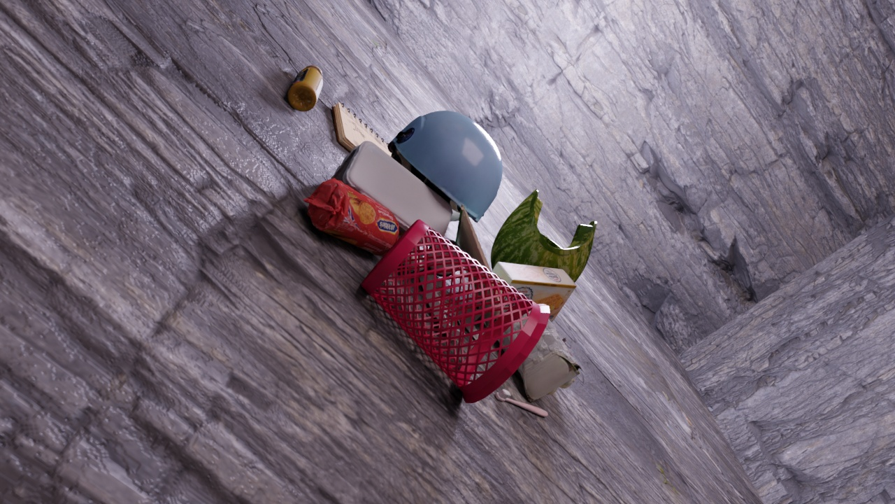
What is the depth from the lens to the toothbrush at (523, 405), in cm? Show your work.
Opposite edges: (494, 392), (548, 413)
Actual size parallel to the image plane ~ 10.0 cm
Apparent size = sqrt((548 - 494)**2 + (413 - 392)**2) = 58 px
Focal length ~ 640 px
Depth = focal length * actual size / apparent size = 640 * 10.0 / 58 = 110.3 cm
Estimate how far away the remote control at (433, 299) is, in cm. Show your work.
Opposite edges: (439, 272), (439, 328)
Actual size parallel to the image plane ~ 9.5 cm
Apparent size = 328 - 272 = 56 px
Depth = focal length * actual size / apparent size = 640 * 9.5 / 56 = 108.6 cm
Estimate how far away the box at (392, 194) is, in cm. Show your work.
Opposite edges: (348, 155), (446, 231)
Actual size parallel to the image plane ~ 21.3 cm
Apparent size = sqrt((446 - 348)**2 + (231 - 155)**2) = 124 px
Depth = focal length * actual size / apparent size = 640 * 21.3 / 124 = 109.9 cm
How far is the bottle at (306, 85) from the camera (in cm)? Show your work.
Opposite edges: (315, 66), (296, 110)
Actual size parallel to the image plane ~ 9.3 cm
Apparent size = sqrt((315 - 296)**2 + (110 - 66)**2) = 48 px
Depth = focal length * actual size / apparent size = 640 * 9.3 / 48 = 124.0 cm
